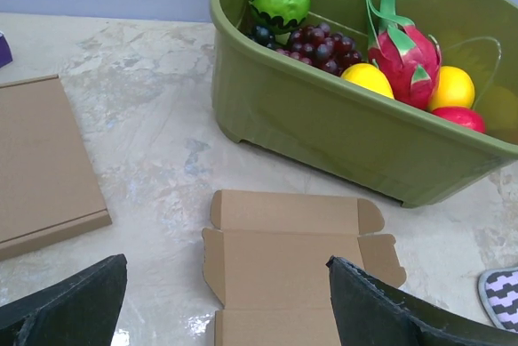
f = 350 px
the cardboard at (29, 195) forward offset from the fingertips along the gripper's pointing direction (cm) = 15.9
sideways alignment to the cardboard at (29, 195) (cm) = 20.8 to the left
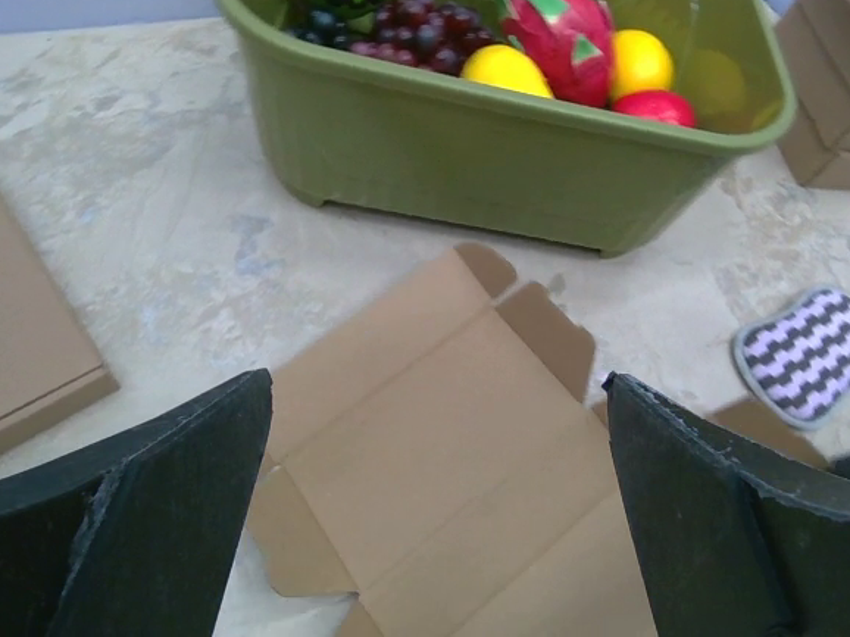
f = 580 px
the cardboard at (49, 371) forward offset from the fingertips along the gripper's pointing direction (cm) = 10.1
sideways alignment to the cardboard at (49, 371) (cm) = 23.0 to the left
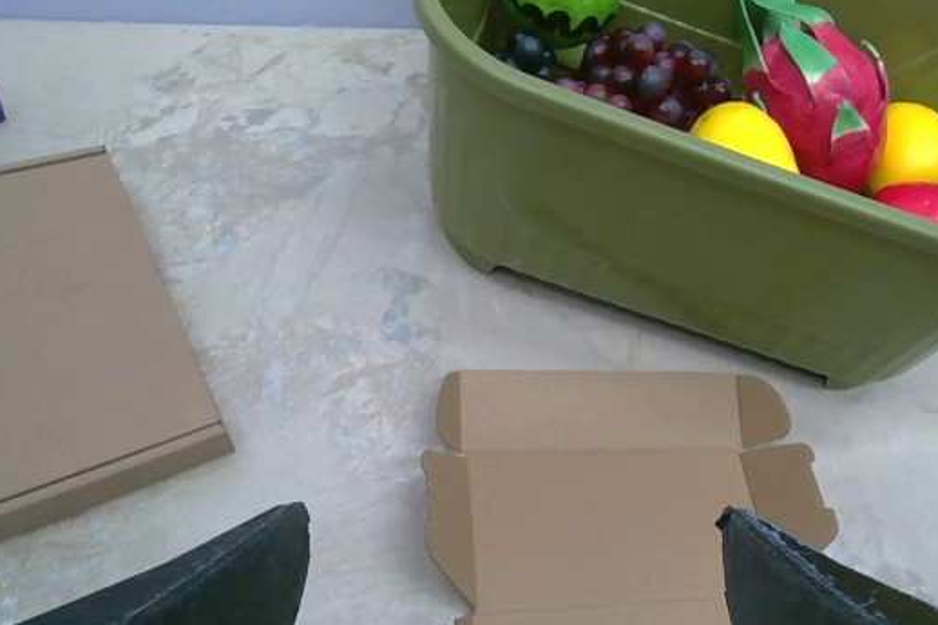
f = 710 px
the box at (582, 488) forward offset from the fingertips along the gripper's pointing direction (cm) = 15.5
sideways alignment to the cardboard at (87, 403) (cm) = 21.5 to the left
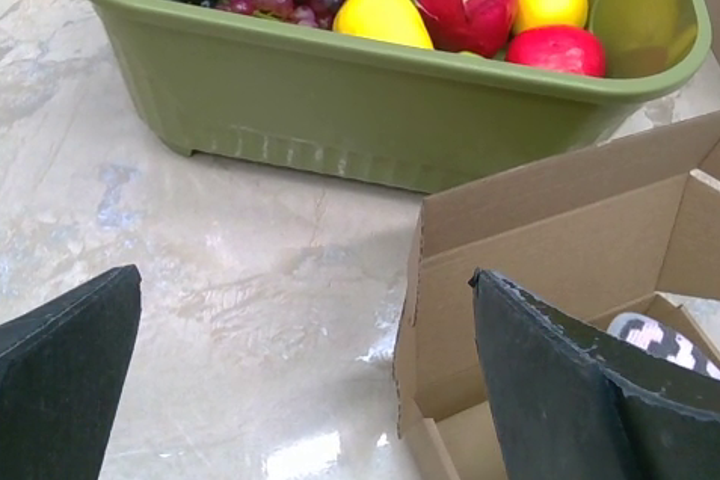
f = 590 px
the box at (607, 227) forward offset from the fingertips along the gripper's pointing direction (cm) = 11.1
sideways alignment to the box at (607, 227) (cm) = 15.4 to the right
